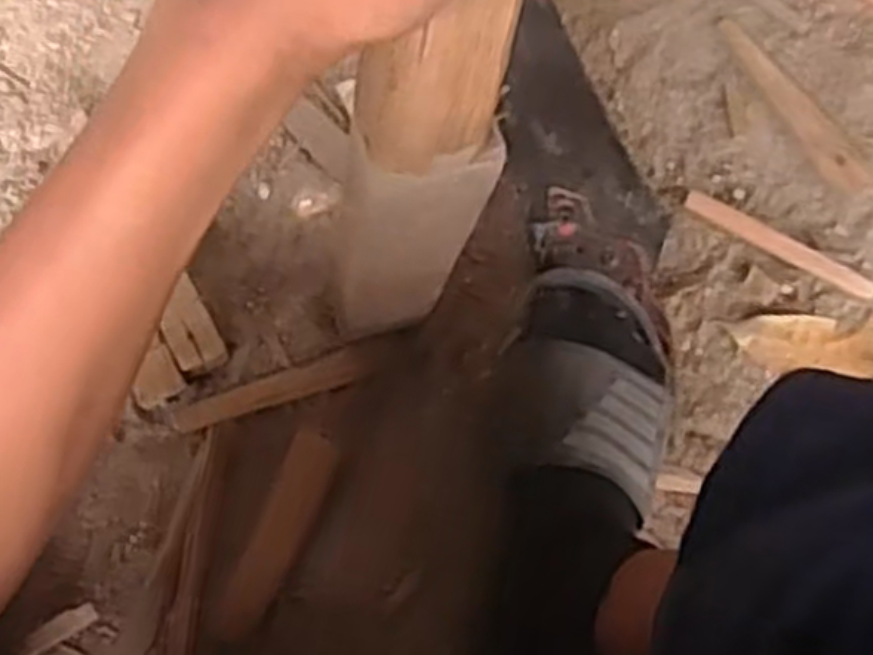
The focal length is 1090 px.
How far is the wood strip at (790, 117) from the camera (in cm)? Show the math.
Endpoints: (720, 28), (867, 186)
True size ≈ 15.2 cm
Apparent size = √((867 - 720)² + (186 - 28)²) = 216 px
Distance = focal length · true size / apparent size = 1090 · 15.2 / 216 = 76.7 cm
